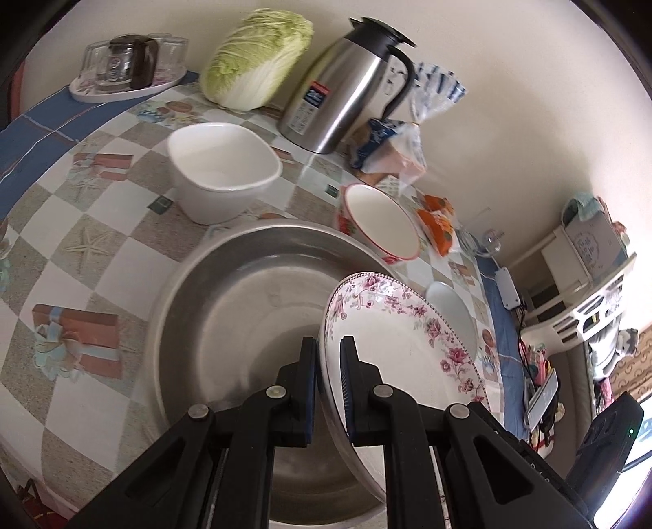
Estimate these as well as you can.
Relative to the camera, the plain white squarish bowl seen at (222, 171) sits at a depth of 26 cm.
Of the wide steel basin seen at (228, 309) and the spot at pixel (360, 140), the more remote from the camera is the spot at pixel (360, 140).
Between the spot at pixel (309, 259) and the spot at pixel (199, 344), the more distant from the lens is the spot at pixel (309, 259).
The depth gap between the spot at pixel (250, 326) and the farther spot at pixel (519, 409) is 21 cm.
